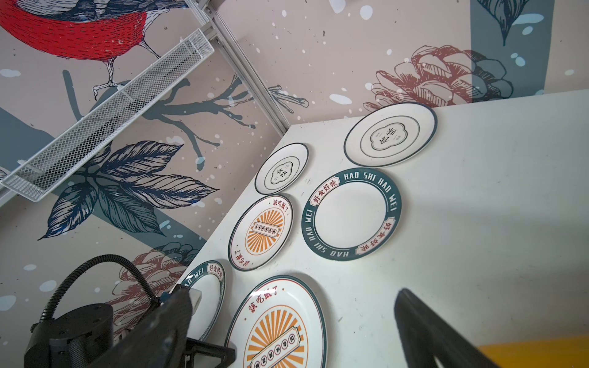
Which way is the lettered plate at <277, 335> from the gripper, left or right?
Left.
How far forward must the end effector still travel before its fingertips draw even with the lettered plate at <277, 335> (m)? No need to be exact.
~0.12 m.
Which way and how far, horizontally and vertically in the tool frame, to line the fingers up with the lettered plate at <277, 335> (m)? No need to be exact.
Left by 0.03 m, down by 0.25 m.
